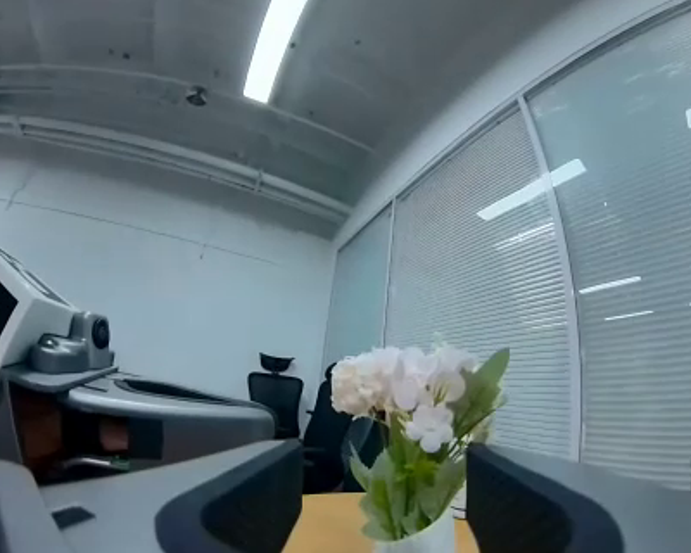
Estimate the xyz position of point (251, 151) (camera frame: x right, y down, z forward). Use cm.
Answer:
(-106.5, -140.4, 283.5)

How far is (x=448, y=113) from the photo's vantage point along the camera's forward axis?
62.56 inches

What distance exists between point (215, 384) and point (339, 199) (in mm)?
2415

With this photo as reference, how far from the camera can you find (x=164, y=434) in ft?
0.28

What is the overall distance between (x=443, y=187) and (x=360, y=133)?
1.84 metres

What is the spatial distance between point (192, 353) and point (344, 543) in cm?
240.6

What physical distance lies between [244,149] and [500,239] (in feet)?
9.34

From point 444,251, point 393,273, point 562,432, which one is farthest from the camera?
point 393,273

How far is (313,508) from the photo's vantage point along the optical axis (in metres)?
0.42

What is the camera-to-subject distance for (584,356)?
1.739 ft

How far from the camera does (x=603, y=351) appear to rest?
485 mm

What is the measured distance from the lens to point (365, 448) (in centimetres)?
101.1

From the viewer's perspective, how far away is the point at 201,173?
2.42m

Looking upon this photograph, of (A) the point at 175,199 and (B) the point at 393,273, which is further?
(A) the point at 175,199

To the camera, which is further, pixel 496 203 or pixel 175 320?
pixel 175 320

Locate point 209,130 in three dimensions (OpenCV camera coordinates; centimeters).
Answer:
(-149.1, -160.0, 263.6)

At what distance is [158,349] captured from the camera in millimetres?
2124

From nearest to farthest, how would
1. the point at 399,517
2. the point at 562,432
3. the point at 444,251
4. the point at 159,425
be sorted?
the point at 159,425, the point at 399,517, the point at 562,432, the point at 444,251

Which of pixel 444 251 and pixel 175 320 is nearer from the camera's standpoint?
pixel 444 251

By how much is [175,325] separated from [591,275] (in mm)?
2901

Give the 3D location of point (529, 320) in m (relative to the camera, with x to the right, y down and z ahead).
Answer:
(0.620, 0.134, 0.739)

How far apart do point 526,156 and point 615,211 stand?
0.50 metres

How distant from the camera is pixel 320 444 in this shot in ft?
4.83
